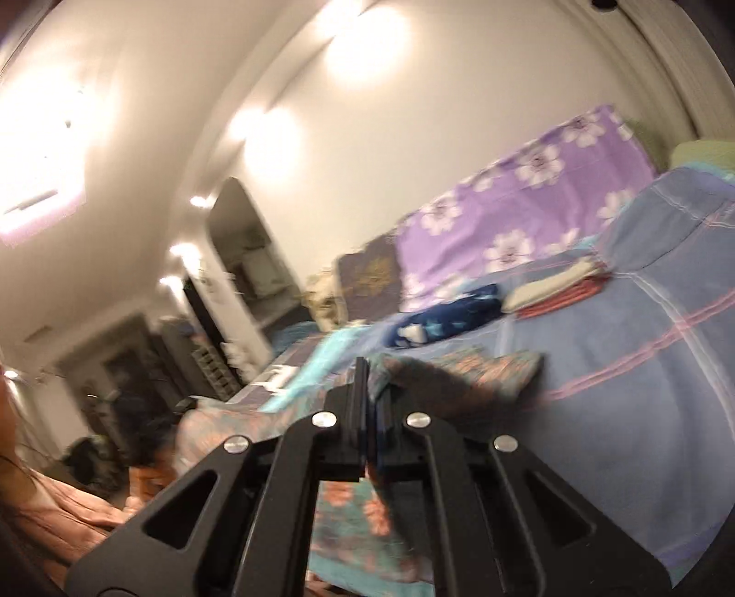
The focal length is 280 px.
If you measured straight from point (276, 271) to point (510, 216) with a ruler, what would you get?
3.54m
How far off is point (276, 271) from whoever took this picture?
4.05m
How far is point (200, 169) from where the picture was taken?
2.21m
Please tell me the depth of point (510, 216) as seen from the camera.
1.15m
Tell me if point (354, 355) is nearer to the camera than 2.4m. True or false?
True
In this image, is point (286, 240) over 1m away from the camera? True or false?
True
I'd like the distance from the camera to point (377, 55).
1.33m
